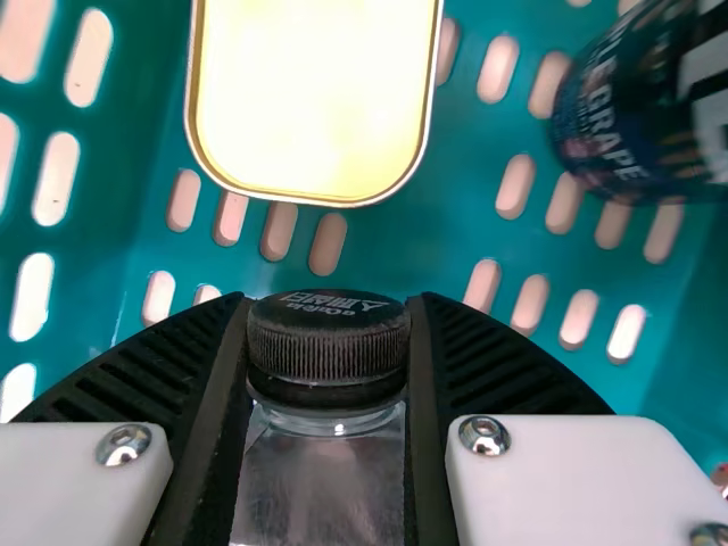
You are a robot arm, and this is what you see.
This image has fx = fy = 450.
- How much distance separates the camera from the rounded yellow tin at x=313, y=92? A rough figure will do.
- Close to 4 inches.
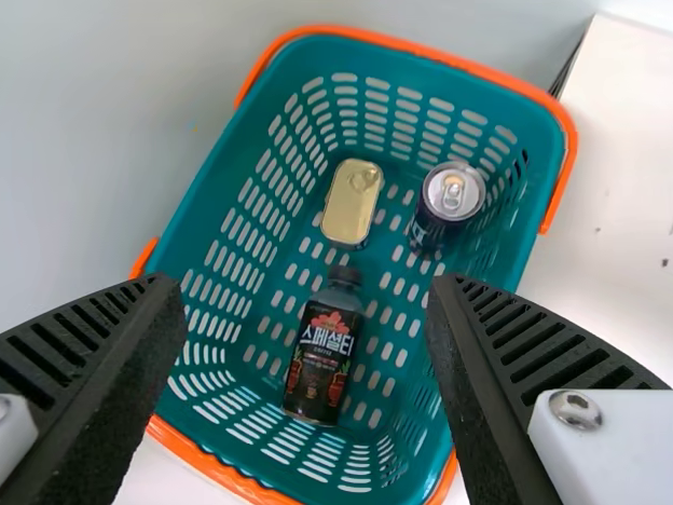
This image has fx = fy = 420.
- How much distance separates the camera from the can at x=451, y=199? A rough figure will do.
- Close to 15 inches.
